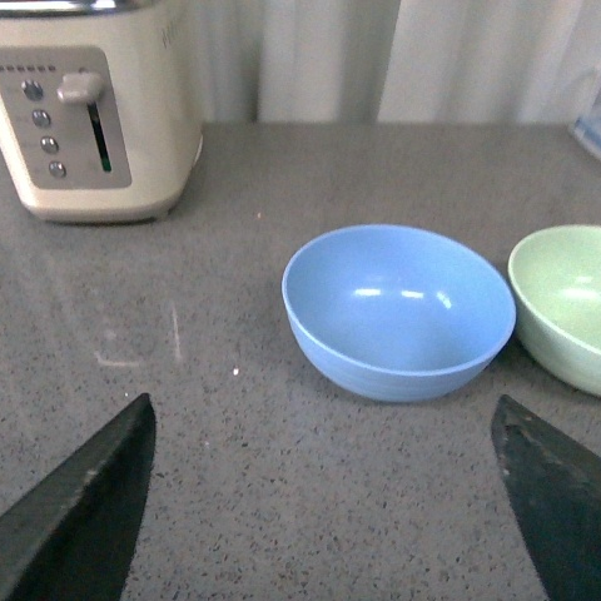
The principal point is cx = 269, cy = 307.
Can you work out the 3D position of the cream toaster relative to the camera? Please use x right, y down, z forward and give the numbers in mm. -> (-143, -150, 367)
